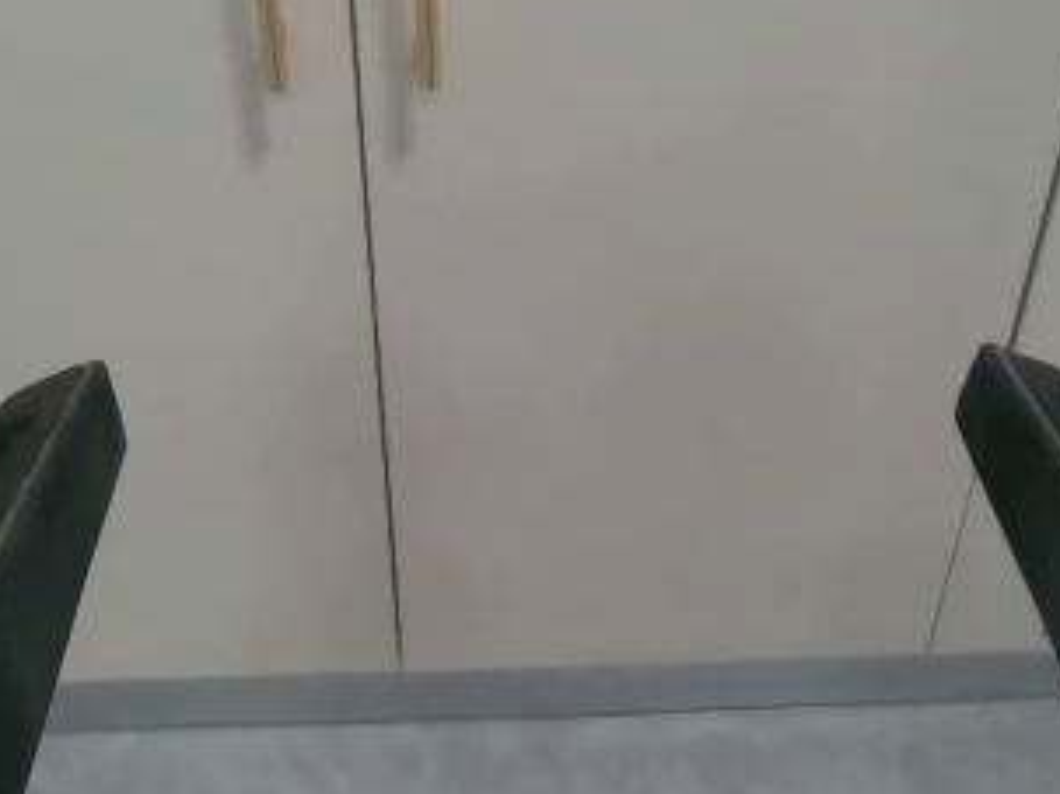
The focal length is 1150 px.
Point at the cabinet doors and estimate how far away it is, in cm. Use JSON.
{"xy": [676, 218], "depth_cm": 64.8}
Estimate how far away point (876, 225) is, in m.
0.65
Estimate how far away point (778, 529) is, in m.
0.79
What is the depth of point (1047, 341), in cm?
70.8
